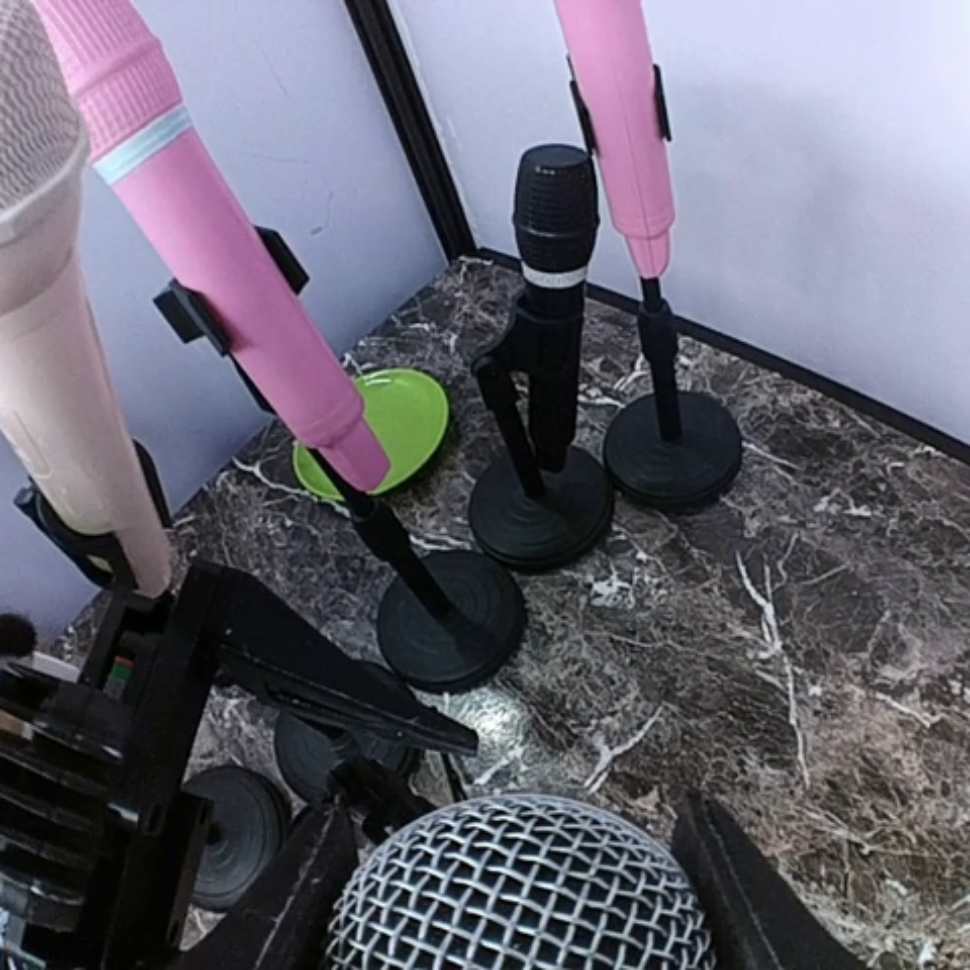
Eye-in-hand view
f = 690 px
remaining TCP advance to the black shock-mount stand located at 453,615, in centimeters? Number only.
32.8

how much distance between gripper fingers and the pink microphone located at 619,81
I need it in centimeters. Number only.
26.8

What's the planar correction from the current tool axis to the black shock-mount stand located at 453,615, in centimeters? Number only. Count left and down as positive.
[4.3, 19.8]

